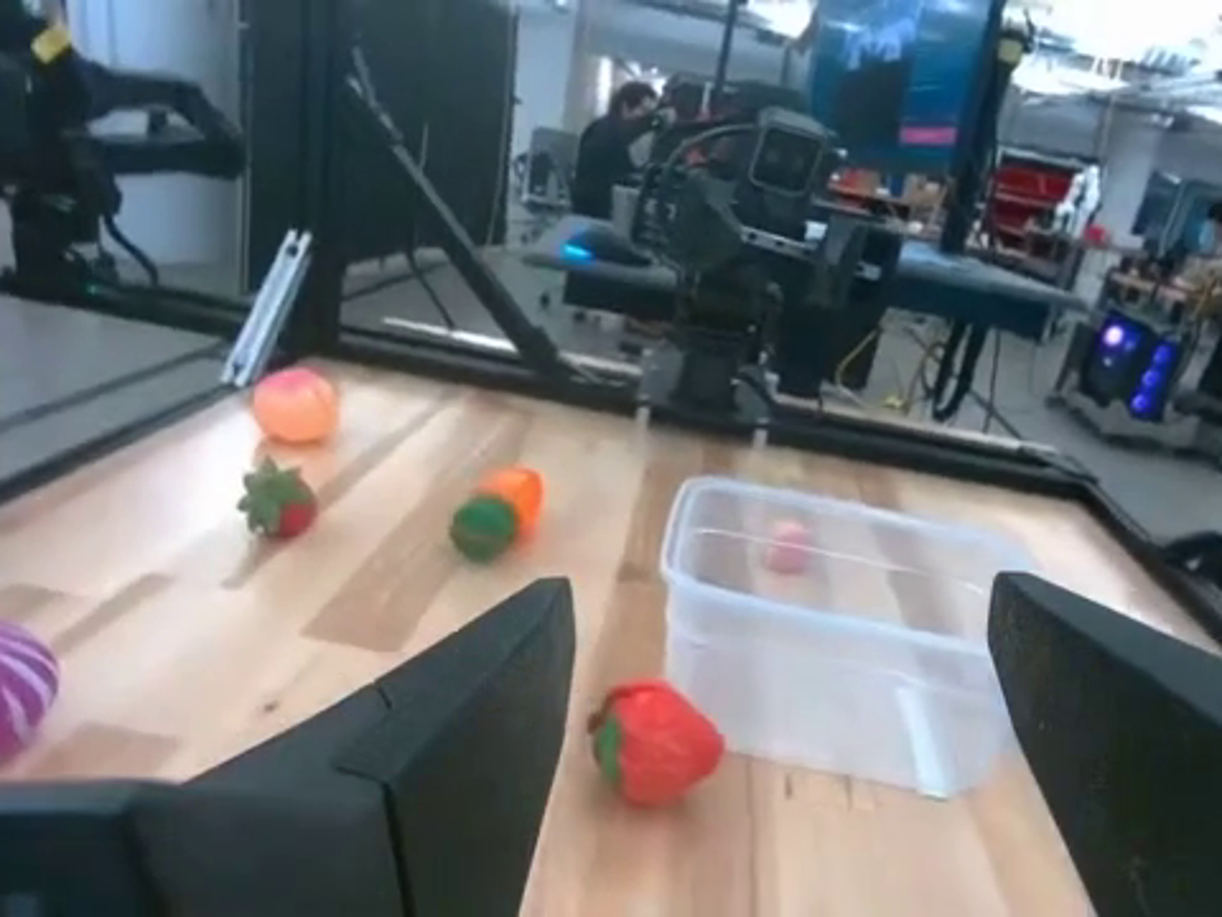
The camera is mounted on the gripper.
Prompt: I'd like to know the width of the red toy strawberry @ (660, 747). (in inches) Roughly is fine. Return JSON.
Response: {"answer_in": 2}

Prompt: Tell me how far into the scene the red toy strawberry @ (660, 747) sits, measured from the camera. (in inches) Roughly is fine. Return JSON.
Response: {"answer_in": 12}

